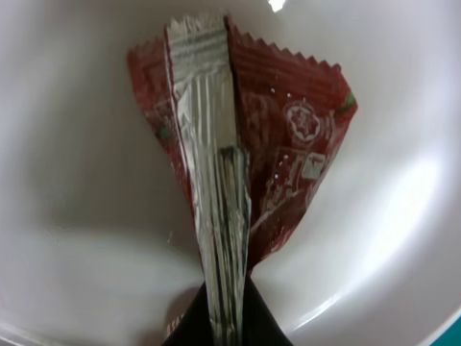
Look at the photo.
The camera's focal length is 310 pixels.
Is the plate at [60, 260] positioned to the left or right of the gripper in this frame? Left.
